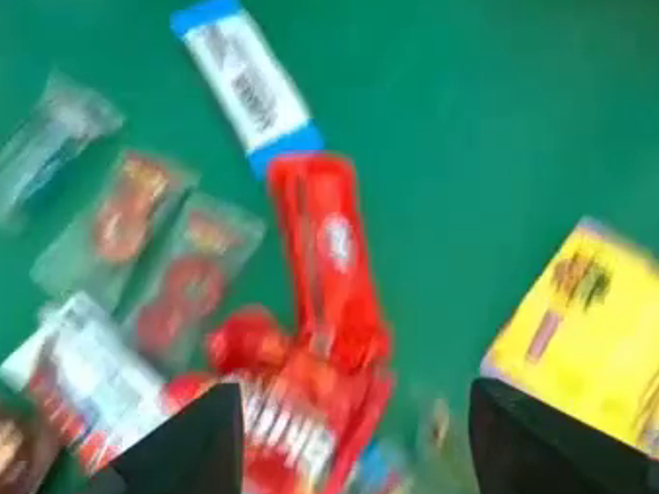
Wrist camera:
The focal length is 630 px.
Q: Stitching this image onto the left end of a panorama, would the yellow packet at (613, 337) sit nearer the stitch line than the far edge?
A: yes
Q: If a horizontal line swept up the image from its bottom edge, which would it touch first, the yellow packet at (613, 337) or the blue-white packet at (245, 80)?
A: the yellow packet
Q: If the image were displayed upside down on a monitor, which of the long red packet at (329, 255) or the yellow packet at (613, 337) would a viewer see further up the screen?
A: the yellow packet
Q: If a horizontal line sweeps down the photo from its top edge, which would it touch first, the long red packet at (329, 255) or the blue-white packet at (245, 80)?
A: the blue-white packet
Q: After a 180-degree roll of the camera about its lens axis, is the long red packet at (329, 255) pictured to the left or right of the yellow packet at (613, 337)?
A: right
